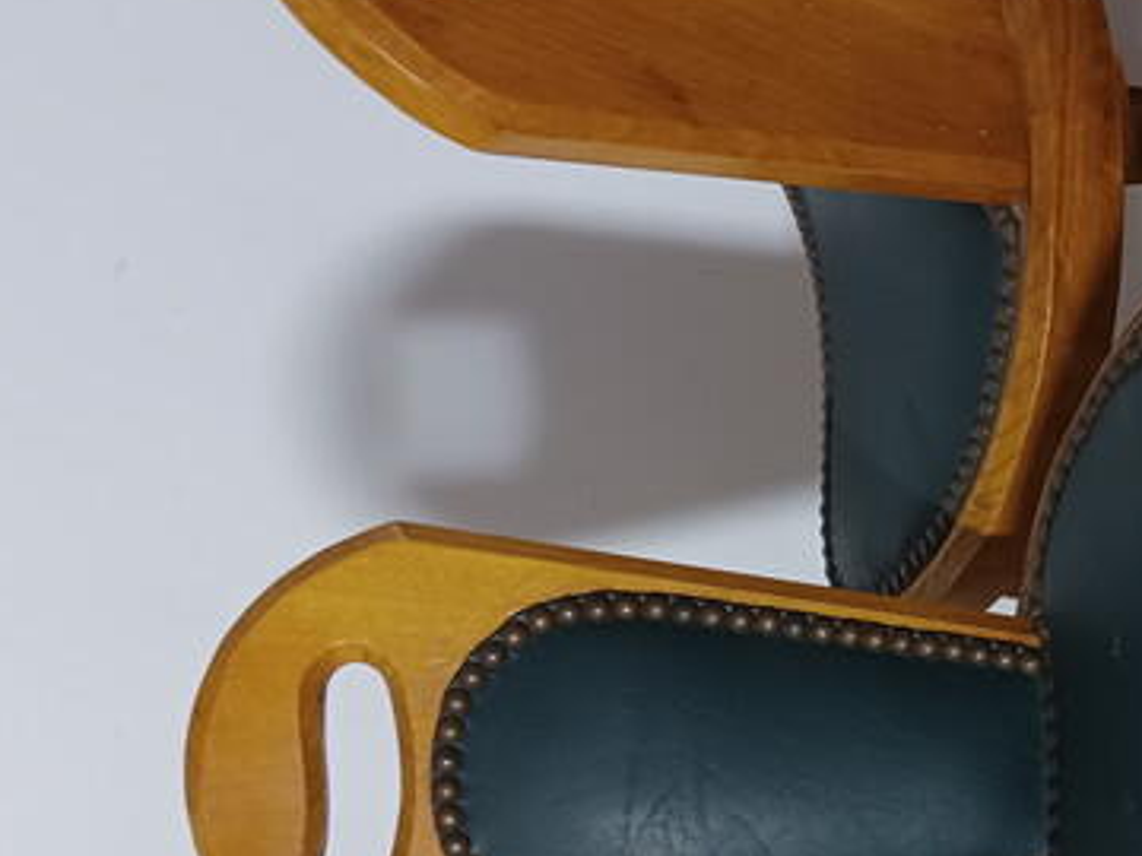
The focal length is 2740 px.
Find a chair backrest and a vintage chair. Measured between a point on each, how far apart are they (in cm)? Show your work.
Chair backrest: pixel (613, 771), depth ≈ 102.6 cm
Vintage chair: pixel (820, 58), depth ≈ 98.2 cm
Difference in the image plane ≈ 27.0 cm
Depth difference = 102.6 - 98.2 = 4.4 cm
Total distance = sqrt(difference in the image plane^2 + depth difference^2) = sqrt(27.0^2 + 4.4^2) = 27.4 cm
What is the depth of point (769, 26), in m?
0.964
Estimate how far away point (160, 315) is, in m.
1.325
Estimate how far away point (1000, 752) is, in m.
1.059
